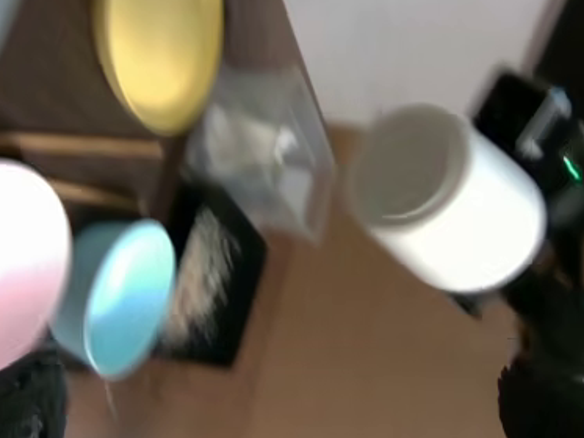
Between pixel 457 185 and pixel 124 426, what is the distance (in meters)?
0.47

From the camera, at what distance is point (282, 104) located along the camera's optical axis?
24.78 inches

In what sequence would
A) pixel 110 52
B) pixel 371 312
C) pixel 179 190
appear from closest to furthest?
pixel 110 52
pixel 179 190
pixel 371 312

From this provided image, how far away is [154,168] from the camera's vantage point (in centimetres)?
47.7

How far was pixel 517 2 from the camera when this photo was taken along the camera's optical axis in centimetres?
63.0

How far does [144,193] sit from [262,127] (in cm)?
21.6

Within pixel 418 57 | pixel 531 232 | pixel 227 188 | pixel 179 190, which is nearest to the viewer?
pixel 531 232

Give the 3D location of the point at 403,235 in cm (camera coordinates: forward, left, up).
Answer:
(20.4, -4.4, -0.6)

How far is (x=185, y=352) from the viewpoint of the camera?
62.5 cm

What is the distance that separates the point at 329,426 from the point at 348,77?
0.58 meters

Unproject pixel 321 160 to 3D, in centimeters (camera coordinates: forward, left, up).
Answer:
(76.8, -4.5, 8.9)

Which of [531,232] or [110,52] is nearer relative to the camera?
[531,232]

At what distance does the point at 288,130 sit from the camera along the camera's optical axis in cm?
65.1

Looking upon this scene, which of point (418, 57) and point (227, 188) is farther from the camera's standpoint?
point (418, 57)

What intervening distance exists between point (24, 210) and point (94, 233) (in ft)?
0.32

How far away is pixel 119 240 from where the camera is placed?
1.233ft

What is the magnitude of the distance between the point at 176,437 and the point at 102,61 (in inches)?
19.54

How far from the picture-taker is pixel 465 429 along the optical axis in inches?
31.89

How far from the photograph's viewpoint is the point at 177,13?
0.46 meters

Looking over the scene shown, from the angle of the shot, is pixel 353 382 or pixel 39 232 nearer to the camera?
pixel 39 232

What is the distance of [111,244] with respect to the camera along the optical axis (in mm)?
373

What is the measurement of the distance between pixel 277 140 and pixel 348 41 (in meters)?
0.25

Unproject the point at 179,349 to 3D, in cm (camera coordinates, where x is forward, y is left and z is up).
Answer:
(60.8, 13.4, -15.4)
